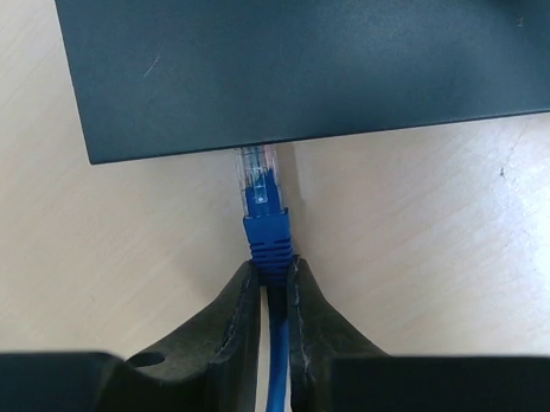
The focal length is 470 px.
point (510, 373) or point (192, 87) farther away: point (192, 87)
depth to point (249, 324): 9.3 cm
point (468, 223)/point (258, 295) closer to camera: point (258, 295)
